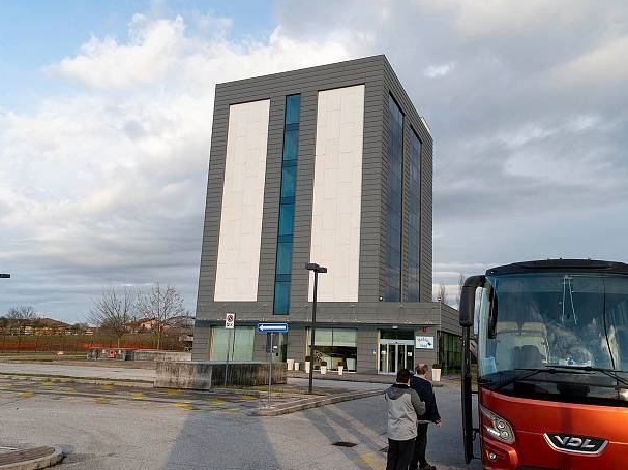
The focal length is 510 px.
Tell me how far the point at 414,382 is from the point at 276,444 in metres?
3.54

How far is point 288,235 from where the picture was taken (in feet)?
144

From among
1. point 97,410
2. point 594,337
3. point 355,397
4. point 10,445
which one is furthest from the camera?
point 355,397

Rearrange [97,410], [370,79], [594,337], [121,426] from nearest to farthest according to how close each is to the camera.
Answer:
[594,337] < [121,426] < [97,410] < [370,79]

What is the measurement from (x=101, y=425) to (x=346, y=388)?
13.9 meters

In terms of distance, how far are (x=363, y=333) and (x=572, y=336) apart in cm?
3390

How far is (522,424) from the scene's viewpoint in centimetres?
610

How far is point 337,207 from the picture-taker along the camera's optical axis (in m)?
42.5

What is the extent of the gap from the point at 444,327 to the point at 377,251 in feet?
25.9

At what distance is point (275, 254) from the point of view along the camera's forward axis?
43.8 m

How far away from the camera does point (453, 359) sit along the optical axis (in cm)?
4387

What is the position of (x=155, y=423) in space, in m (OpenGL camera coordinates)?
(-3.74, -4.46, -12.22)

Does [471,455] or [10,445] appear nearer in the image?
[471,455]

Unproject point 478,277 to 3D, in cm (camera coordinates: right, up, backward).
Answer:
(246, -63, -757)

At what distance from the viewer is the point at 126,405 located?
15.5m

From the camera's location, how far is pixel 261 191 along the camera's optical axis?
4565 centimetres

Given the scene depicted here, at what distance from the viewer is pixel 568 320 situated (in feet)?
21.7

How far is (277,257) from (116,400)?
1080 inches

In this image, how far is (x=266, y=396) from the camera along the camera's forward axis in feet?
61.0

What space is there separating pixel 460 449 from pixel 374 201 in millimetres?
32014

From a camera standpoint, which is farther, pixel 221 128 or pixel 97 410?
pixel 221 128

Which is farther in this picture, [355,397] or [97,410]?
[355,397]

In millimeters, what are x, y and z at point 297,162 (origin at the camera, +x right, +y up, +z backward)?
(-1410, 6276, -44772)
